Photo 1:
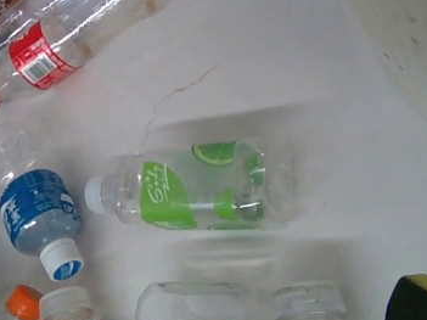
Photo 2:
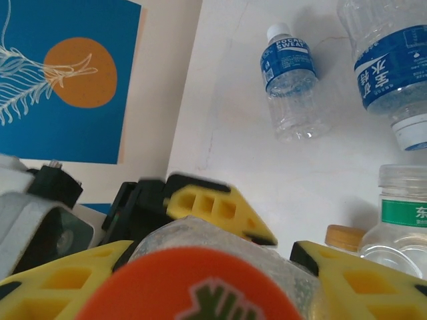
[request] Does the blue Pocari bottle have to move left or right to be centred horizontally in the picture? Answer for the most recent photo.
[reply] Left.
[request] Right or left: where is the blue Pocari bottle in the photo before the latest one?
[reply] Left.
